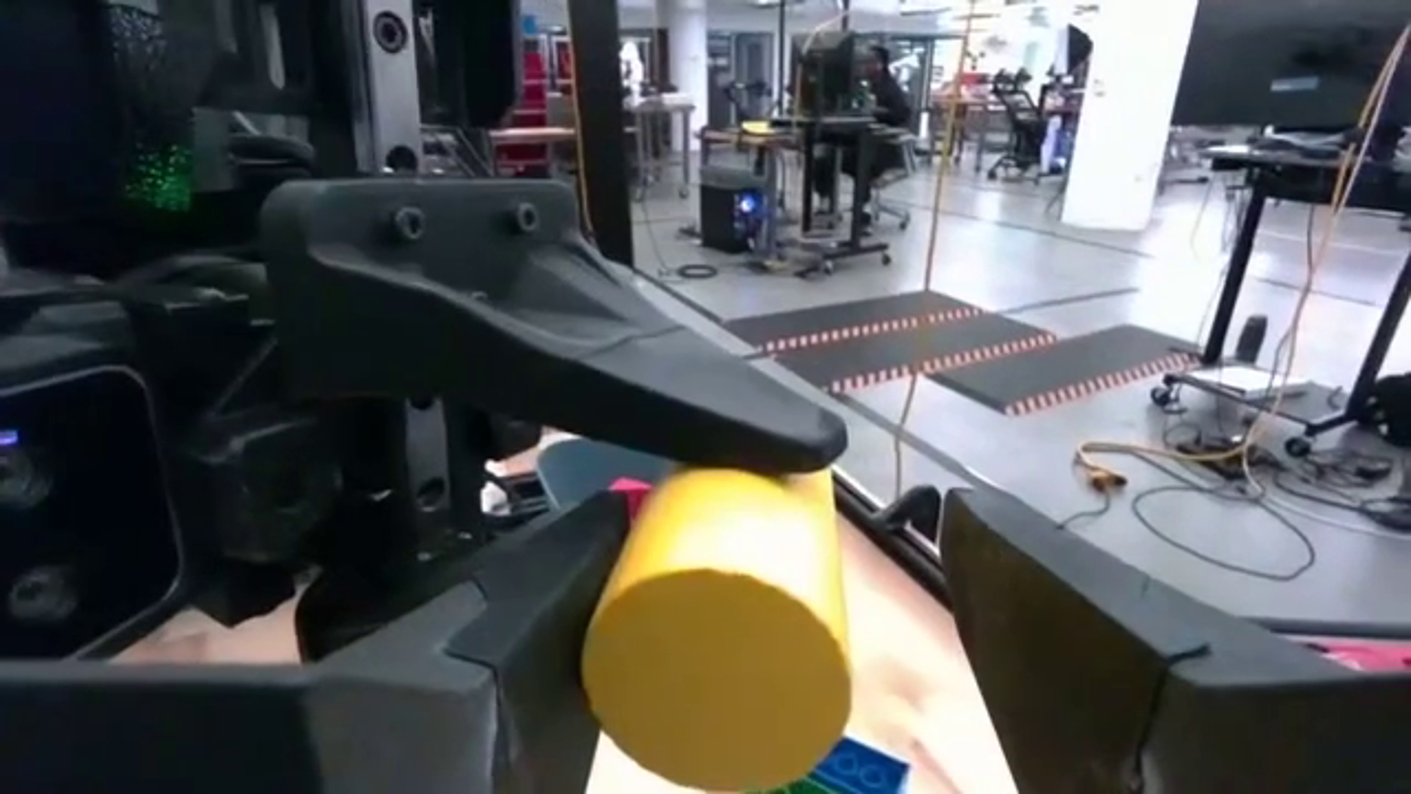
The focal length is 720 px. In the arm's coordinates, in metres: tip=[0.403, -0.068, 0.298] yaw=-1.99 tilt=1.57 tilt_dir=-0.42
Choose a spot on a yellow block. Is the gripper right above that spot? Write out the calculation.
Yellow block: pixel (717, 676)
Going straight down, the gripper lands at: (783, 523)
Error right in the image ≈ -0.009 m
Error up in the image ≈ -0.038 m
Image right, in the arm's axes = (cos(yaw), sin(yaw)) = (cos(-1.99), sin(-1.99)) = (-0.407, -0.913)
Image up, in the arm's axes = (-sin(yaw), cos(yaw)) = (0.913, -0.407)
Move = error right · image right + error up · image up = -0.009 · (-0.407, -0.913) + (-0.038) · (0.913, -0.407) = (-0.031, 0.024) m
New position = tip + move = (0.403, -0.068) + (-0.031, 0.024) = (0.372, -0.044) m
Length of the move = √((-0.031)² + 0.024²) = 0.039 m
Lined up (within 0.02 m)? 0.039 ≥ 0.02, so no
